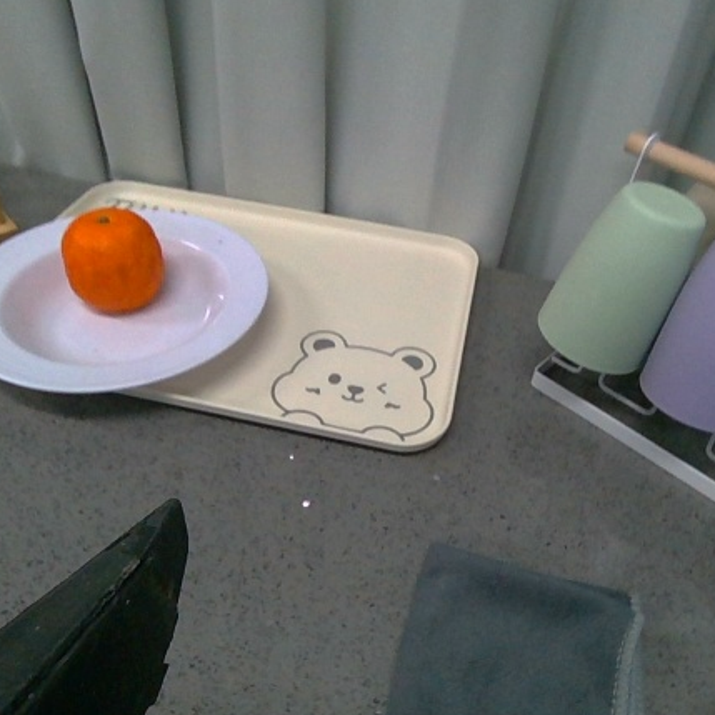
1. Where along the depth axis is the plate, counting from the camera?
About 475 millimetres
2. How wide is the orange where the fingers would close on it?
About 71 millimetres
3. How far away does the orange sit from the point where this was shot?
About 479 millimetres
